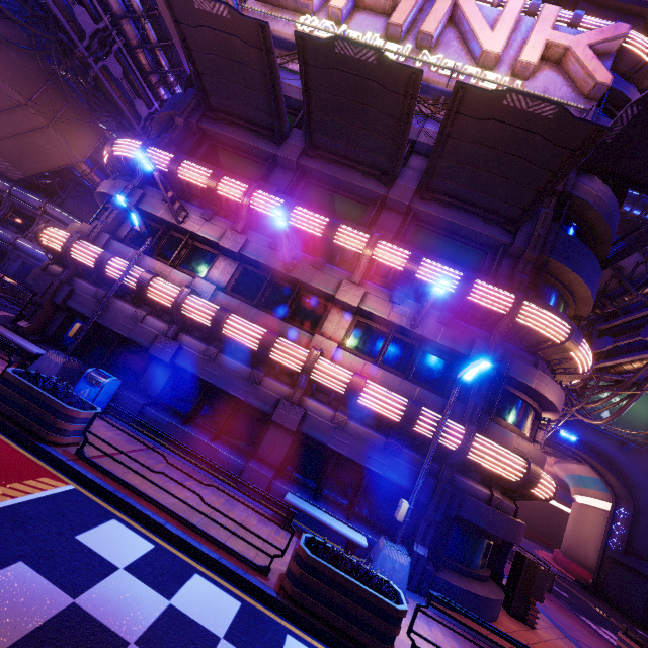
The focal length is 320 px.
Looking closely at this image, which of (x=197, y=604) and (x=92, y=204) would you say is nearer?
(x=197, y=604)

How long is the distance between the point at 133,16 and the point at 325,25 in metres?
12.2

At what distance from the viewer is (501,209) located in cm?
1186

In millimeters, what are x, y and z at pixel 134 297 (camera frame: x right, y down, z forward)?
(-7210, -1019, 12305)

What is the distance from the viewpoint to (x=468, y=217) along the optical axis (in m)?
12.4

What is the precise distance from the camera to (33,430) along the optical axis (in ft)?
22.6

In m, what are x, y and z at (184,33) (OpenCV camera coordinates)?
(-4.98, -10.38, 11.59)

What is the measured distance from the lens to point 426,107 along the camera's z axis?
44.0 feet

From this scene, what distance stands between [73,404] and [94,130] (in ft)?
79.2

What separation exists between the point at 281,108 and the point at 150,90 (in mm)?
16002

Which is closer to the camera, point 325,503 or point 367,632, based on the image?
point 367,632

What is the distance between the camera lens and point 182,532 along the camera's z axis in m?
6.30

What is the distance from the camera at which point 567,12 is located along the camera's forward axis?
45.9 ft

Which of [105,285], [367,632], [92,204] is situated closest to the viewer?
[367,632]

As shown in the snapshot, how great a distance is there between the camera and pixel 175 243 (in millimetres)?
13531

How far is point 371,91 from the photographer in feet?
33.7

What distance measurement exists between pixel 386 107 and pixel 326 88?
218 cm

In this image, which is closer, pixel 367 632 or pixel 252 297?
pixel 367 632

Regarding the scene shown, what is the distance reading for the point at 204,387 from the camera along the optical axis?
442 inches

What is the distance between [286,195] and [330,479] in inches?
422

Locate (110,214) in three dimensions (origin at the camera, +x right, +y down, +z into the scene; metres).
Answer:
(-8.63, -4.45, 13.12)

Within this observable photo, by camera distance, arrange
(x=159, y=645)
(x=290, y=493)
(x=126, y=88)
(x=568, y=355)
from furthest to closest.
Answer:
(x=126, y=88) → (x=568, y=355) → (x=290, y=493) → (x=159, y=645)

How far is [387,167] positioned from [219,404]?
36.0ft
